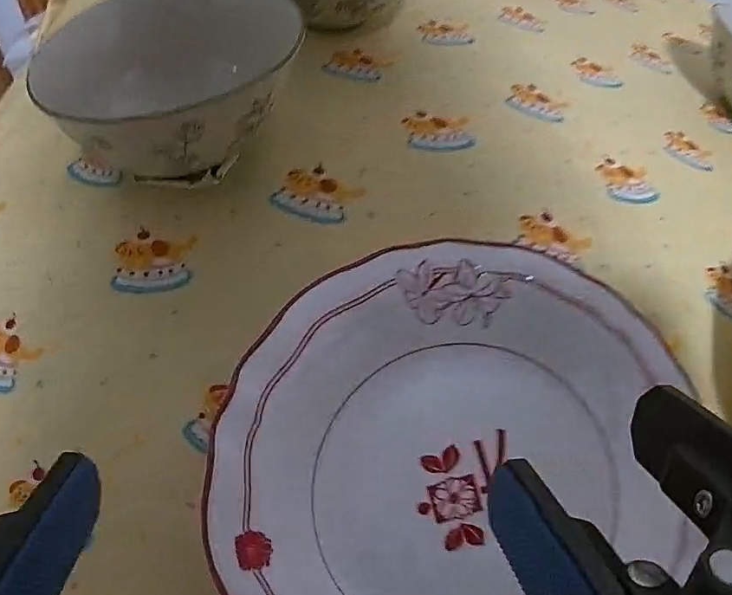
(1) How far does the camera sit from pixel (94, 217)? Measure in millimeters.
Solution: 233 millimeters
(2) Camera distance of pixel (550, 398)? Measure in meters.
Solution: 0.195 meters
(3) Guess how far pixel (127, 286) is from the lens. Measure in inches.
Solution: 8.4 inches
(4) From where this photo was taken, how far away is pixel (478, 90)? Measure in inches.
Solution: 12.2 inches
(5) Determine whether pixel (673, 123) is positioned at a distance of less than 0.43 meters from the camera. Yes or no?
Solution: yes
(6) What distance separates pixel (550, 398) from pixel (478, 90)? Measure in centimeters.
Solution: 20.1 centimeters
